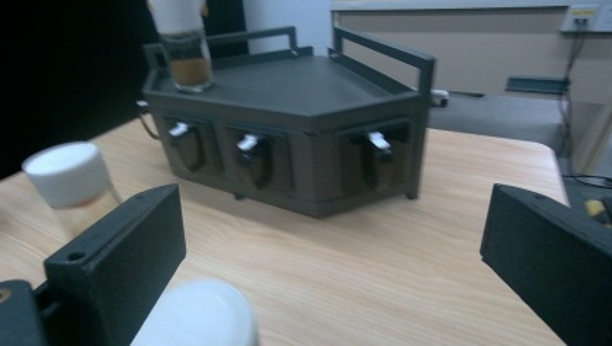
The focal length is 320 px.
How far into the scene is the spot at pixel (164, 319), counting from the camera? Its depth is about 14.2 centimeters.
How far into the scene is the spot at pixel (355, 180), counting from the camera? Its depth is about 37.3 centimeters.
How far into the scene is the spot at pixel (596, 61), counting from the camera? Its depth is about 111.3 centimeters.
